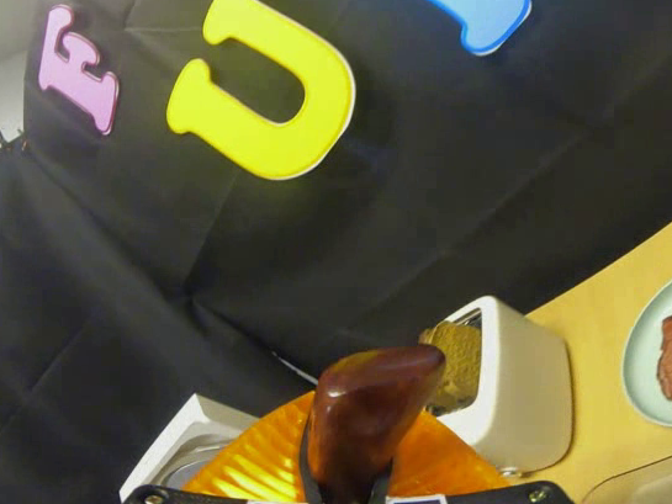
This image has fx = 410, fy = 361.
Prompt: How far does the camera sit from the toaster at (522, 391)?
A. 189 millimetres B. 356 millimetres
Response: B.

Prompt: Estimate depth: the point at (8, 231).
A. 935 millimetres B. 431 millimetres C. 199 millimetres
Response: A.

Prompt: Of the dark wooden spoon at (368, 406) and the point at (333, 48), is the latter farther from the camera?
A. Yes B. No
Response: A.

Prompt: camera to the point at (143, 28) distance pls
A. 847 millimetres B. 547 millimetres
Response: B.

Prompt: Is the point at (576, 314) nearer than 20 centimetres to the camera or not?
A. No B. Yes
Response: A.

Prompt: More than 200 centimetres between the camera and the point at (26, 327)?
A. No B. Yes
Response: A.

